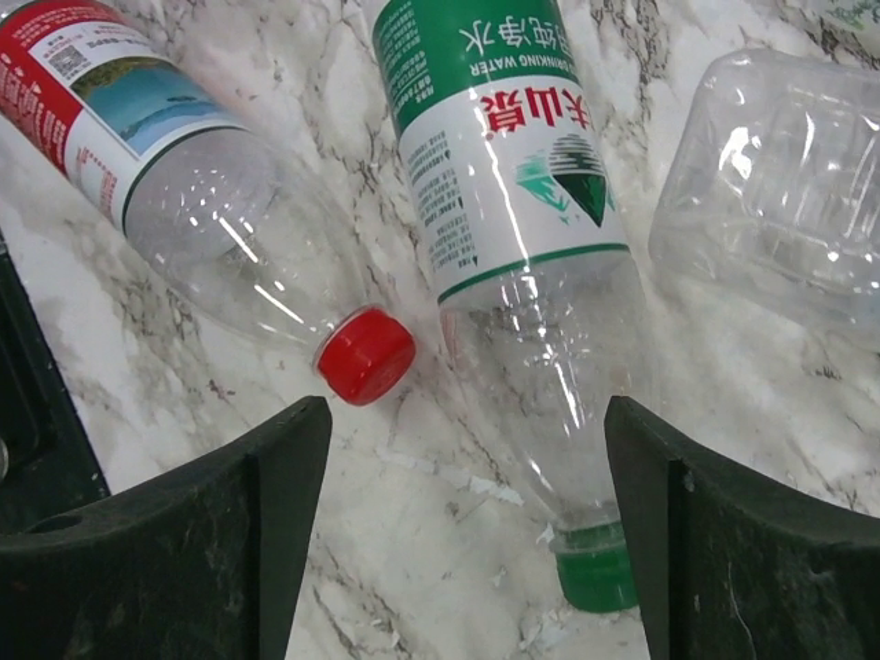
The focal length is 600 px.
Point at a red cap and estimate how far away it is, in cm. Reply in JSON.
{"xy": [367, 354], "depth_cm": 19.2}
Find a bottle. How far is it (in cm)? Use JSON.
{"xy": [226, 213], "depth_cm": 20.7}
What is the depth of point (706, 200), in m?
0.16
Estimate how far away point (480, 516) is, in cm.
22.6
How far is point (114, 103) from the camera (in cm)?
20.3
